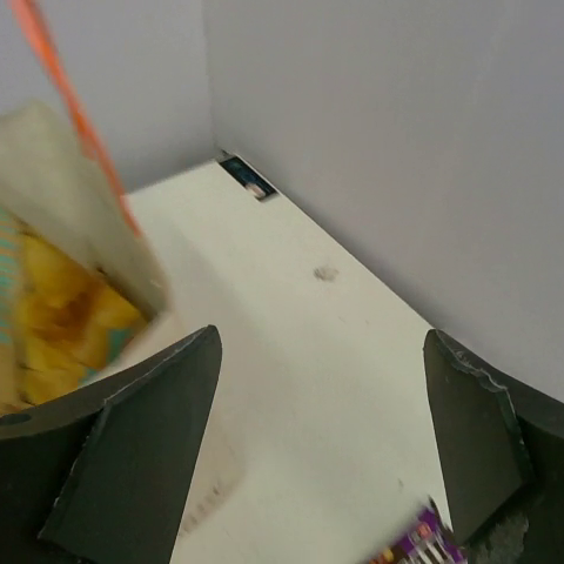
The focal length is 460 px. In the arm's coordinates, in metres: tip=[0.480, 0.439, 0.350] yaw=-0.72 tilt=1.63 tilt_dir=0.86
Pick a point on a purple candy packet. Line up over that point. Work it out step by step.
Purple candy packet: at (425, 543)
Going straight down, the gripper lands at: (275, 562)
Offset right in the picture ≈ 0.123 m
Offset up in the picture ≈ 0.012 m
Picture right, in the arm's axes = (cos(yaw), sin(yaw)) = (cos(-0.72), sin(-0.72)) = (0.752, -0.659)
Picture up, in the arm's axes = (-sin(yaw), cos(yaw)) = (0.659, 0.752)
Move = offset right × picture right + offset up × picture up = 0.123 × (0.752, -0.659) + 0.012 × (0.659, 0.752) = (0.100, -0.072) m
Goal = tip + move = (0.480, 0.439) + (0.100, -0.072) = (0.580, 0.367) m
Distance to move = √(0.100² + (-0.072)²) = 0.123 m
Lined up already (within 0.02 m)? 0.123 ≥ 0.02, so no
